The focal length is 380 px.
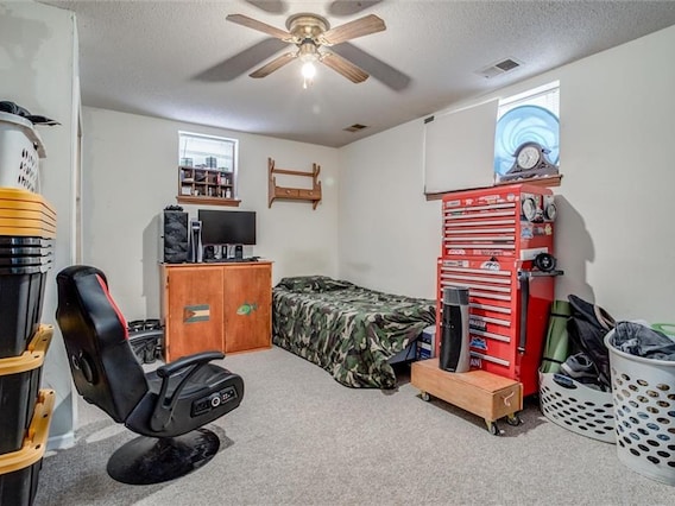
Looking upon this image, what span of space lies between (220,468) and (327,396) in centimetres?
109

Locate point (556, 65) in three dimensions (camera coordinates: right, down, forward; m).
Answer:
(1.67, -1.42, 2.86)

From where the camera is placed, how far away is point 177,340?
3.77m

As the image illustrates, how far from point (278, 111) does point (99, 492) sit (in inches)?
131

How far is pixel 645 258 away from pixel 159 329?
4.10m

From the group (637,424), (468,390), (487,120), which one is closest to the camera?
(637,424)

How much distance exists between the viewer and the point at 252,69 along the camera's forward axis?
9.69 ft

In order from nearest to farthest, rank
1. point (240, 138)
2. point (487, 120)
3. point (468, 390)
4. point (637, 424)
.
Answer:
1. point (637, 424)
2. point (468, 390)
3. point (487, 120)
4. point (240, 138)

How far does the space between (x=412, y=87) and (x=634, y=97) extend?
1.58 meters

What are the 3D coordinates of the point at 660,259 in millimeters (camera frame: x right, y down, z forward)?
(2032, 41, 2363)

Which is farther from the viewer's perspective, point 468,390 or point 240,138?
point 240,138

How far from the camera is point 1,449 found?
1.38 meters

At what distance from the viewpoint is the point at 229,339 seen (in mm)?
4050

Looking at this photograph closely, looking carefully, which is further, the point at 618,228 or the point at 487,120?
the point at 487,120

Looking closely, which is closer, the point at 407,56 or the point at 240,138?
the point at 407,56

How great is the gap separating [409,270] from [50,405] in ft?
10.8

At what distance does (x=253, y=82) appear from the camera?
3.18 meters

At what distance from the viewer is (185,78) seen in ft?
10.3

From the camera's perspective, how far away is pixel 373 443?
7.32ft

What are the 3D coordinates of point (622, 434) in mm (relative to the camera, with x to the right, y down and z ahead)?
(1527, 972, 2016)

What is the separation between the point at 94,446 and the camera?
2206 millimetres

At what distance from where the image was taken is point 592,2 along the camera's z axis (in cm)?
208

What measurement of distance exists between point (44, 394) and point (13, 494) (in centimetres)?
63
